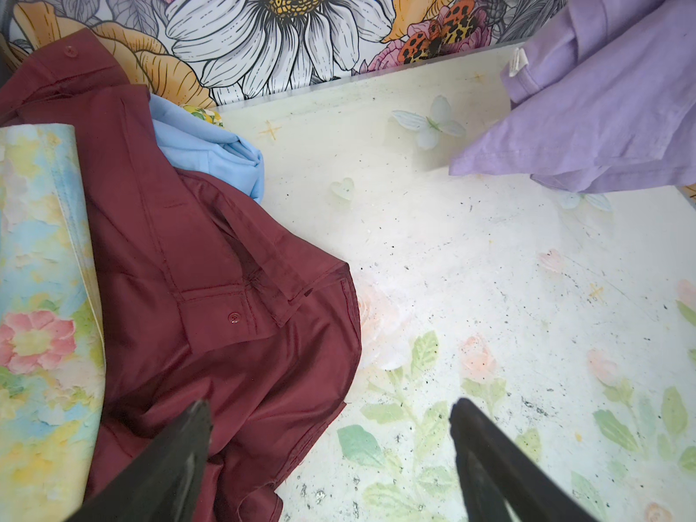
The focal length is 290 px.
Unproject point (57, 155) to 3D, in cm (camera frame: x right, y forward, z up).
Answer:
(-20.0, 18.9, 6.8)

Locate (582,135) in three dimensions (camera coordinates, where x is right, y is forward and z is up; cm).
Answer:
(23.0, 29.8, 11.6)

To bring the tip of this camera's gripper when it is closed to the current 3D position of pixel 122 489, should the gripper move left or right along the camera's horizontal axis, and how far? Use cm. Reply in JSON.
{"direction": "left", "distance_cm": 4.1}

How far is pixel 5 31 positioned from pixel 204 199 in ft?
0.920

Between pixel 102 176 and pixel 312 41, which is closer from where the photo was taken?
pixel 102 176

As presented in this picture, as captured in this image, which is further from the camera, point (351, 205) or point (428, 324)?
point (351, 205)

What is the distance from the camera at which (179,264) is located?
247 mm

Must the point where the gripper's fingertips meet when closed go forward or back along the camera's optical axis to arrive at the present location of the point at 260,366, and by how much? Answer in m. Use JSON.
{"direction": "forward", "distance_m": 0.201}

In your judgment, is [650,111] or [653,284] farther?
[653,284]

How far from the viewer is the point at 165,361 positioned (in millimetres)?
290

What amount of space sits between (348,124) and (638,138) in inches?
12.83

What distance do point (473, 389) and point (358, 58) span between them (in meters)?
0.484

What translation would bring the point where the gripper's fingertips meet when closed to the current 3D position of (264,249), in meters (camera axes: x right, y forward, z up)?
(-0.068, 0.161, 0.058)

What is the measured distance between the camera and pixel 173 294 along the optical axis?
25.7cm

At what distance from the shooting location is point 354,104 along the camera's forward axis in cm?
45.6

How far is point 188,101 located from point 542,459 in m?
0.614

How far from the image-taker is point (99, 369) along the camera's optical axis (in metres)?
0.217

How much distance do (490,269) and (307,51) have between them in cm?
39.2

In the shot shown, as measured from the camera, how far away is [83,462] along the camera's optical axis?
211 mm

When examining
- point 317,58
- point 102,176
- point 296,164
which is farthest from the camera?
point 317,58

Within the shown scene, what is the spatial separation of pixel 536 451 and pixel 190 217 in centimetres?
41.3

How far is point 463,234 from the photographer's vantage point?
408 millimetres

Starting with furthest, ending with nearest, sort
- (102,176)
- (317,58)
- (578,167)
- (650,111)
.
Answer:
1. (317,58)
2. (578,167)
3. (650,111)
4. (102,176)

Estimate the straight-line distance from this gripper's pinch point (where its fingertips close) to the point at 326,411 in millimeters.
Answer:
225

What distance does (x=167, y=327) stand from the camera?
268mm

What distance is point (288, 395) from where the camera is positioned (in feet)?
0.935

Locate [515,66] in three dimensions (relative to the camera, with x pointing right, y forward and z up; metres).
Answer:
(0.176, 0.313, 0.192)
